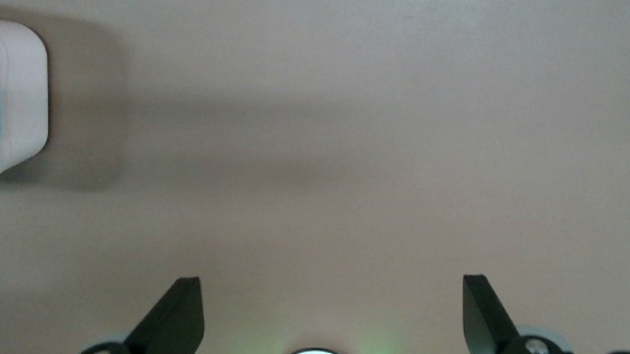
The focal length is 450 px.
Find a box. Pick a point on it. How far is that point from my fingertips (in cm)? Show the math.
Where the fingertips would meet: at (333, 283), depth ≈ 16.4 cm
Box: at (17, 103), depth ≈ 55.6 cm
Ahead = object depth − fingertip depth = 55.6 − 16.4 = 39.2 cm
Right of the fingertips ≈ -42.6 cm
Down from the fingertips ≈ -8.3 cm
Distance = √(ahead² + right² + down²) = √(39.2² + (-42.6)² + (-8.3)²) = 58.5 cm
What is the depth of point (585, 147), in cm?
65.9
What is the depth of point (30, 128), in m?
0.591
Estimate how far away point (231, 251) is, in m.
0.690
